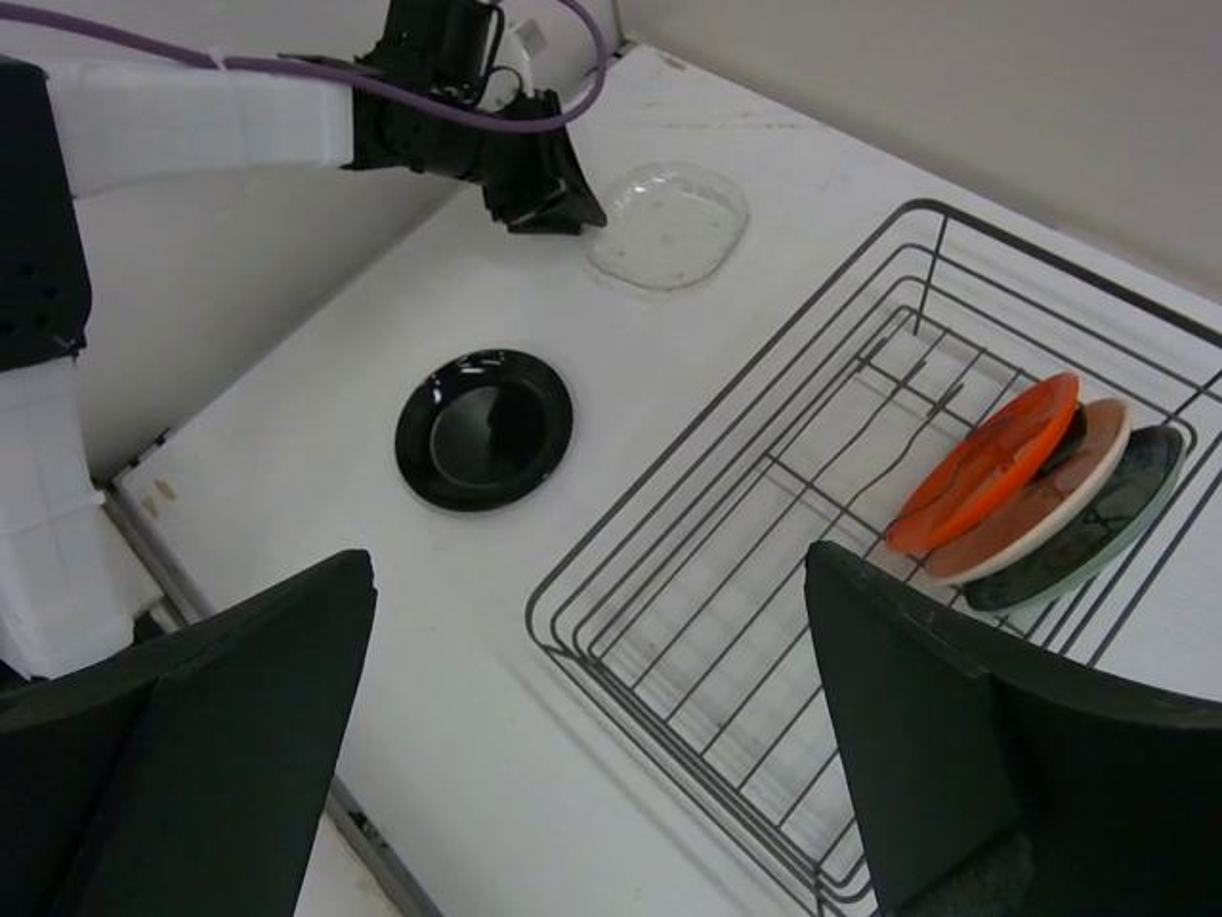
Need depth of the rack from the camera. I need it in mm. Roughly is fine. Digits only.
534
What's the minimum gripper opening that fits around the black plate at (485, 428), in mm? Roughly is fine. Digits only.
148
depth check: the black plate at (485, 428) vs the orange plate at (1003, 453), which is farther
black plate
